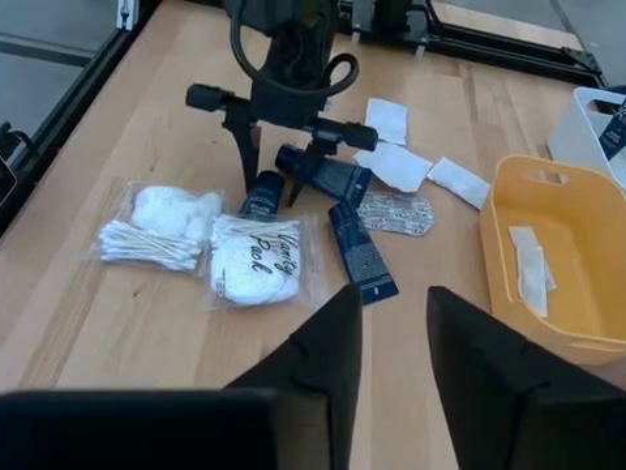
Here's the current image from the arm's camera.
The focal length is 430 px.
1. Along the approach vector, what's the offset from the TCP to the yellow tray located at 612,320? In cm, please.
26.6 cm
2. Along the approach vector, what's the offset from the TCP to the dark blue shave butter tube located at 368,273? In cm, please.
26.8 cm
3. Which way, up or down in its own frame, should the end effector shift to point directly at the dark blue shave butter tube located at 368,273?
Down
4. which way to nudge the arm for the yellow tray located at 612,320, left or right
Right
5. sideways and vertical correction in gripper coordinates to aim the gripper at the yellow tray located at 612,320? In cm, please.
24.1 cm right, then 17.4 cm down
